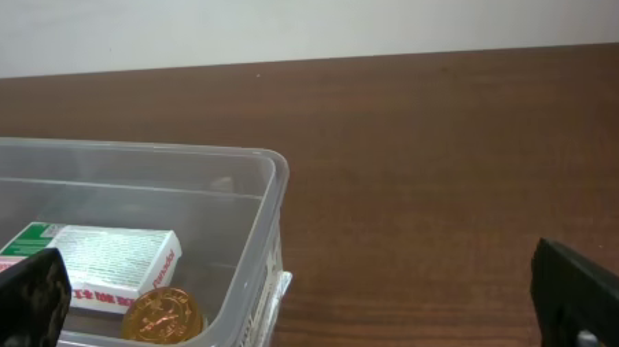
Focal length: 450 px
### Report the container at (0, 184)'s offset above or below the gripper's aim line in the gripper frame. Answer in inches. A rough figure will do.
Down: 5 inches

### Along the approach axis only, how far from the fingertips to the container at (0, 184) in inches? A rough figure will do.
Roughly 8 inches

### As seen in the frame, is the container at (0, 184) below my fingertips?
No

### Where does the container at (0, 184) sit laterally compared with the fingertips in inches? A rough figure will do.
Left: 8 inches

